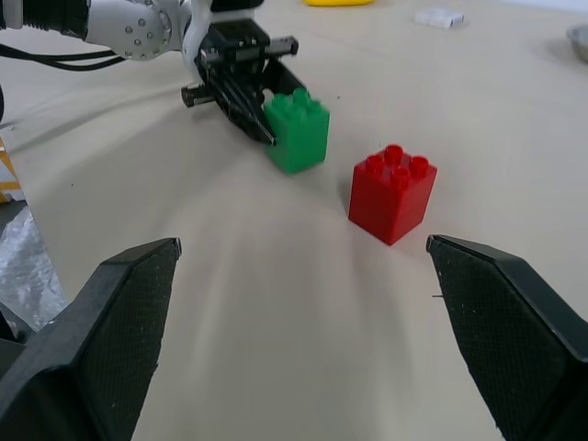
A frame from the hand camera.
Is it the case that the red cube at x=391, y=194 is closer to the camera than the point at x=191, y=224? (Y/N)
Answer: Y
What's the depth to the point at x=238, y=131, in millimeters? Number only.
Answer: 294
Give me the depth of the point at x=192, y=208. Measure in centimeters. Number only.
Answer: 22.3
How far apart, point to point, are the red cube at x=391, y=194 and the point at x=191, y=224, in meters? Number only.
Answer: 0.113
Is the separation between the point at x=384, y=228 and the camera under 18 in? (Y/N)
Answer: Y
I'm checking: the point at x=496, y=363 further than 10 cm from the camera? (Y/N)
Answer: N
